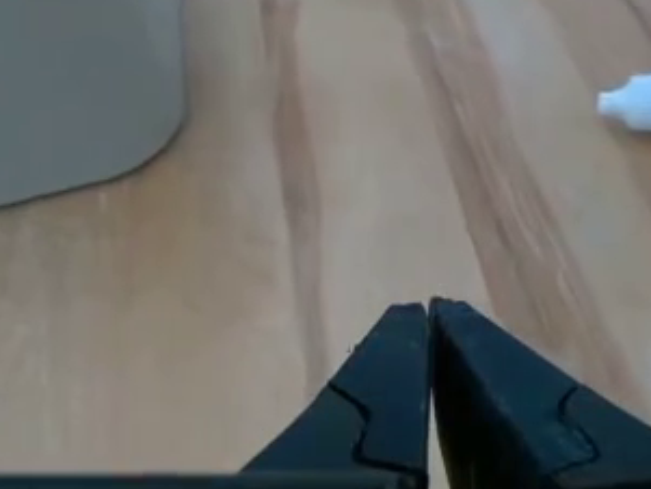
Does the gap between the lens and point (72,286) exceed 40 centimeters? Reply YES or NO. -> NO
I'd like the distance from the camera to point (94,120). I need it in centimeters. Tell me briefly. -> The distance between the lens and point (94,120) is 18.9 centimeters.
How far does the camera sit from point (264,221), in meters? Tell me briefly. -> From the lens, point (264,221) is about 0.193 meters away.
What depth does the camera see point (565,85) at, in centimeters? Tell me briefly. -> Seen from the camera, point (565,85) lies at a depth of 20.0 centimeters.
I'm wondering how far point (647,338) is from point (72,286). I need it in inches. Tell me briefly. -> The distance from point (72,286) to point (647,338) is 5.7 inches.
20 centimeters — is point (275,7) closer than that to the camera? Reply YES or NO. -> NO
